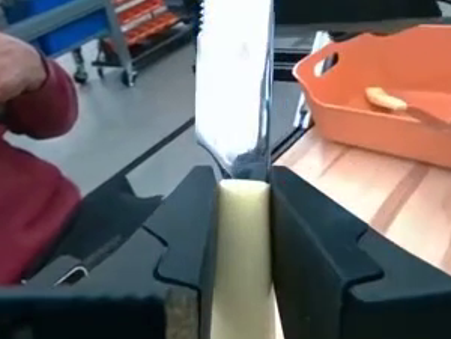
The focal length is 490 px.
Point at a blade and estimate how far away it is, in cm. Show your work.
Location: (235, 48)
Edges: (203, 2), (271, 5)
Apparent size = √((271 − 203)² + (5 − 2)²) = 68 px
Physical size ≈ 1.5 cm
Depth = focal length × physical size / apparent size = 490 × 1.5 / 68 = 10.8 cm
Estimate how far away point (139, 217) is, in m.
0.641
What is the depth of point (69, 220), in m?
0.660
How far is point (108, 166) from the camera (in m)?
2.364
